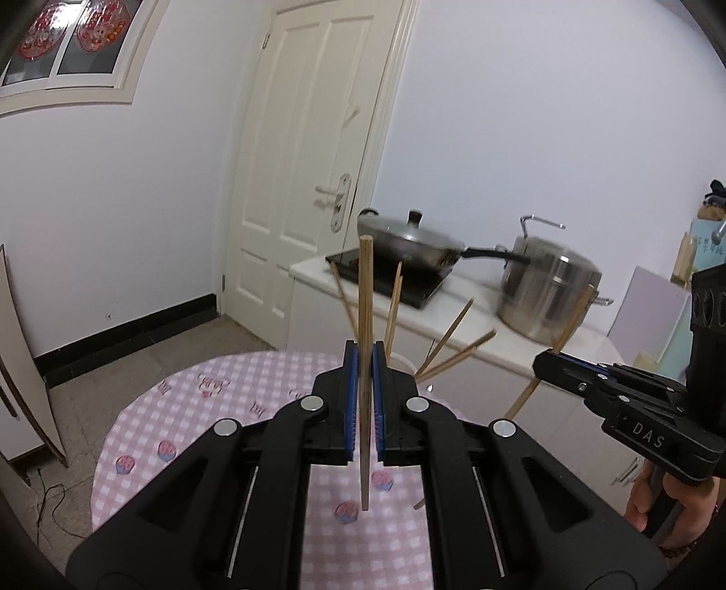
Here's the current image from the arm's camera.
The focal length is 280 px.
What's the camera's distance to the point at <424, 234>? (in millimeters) approximately 834 mm
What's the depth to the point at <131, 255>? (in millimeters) approximately 1098 mm
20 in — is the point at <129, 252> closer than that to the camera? no
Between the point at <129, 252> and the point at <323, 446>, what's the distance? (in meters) approximately 1.598 m
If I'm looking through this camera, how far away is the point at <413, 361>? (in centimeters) approximately 60.4 cm
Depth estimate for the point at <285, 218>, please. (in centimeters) approximately 131.2 cm
